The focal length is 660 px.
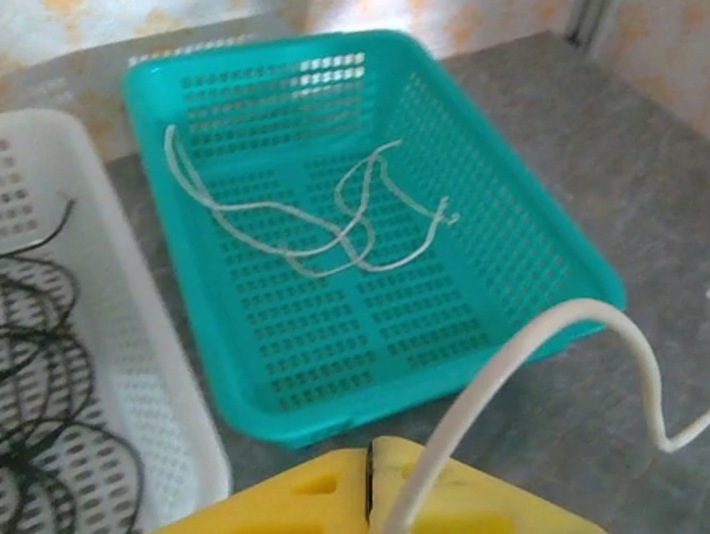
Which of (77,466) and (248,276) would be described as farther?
(248,276)

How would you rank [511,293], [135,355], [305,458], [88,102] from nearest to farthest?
[135,355] < [305,458] < [511,293] < [88,102]

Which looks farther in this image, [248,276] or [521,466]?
[248,276]

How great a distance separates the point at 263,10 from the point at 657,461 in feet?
1.644

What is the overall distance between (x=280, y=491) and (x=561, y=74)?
786 millimetres

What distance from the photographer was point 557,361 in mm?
503

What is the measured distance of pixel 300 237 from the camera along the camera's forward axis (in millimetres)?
554

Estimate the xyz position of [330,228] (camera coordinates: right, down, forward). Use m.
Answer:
(-0.021, -0.033, 0.560)

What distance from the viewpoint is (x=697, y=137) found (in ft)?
2.346

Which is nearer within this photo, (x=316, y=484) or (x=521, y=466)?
(x=316, y=484)

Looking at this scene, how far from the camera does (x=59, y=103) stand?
560 millimetres

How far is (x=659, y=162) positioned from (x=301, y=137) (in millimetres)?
379

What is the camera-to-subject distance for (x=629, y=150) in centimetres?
68.7

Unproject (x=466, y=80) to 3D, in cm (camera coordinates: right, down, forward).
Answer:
(12.9, -21.6, 74.4)

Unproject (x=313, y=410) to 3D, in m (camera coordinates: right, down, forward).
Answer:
(-0.021, 0.073, 0.342)

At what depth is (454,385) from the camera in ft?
1.186

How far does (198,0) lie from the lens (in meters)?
0.563

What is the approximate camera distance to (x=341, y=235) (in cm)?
55.5

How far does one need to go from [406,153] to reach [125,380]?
0.318 metres

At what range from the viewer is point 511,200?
48.7 centimetres

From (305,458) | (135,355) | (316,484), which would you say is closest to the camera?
(316,484)

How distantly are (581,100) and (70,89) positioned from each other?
539mm

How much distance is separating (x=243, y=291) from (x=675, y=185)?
1.479 ft
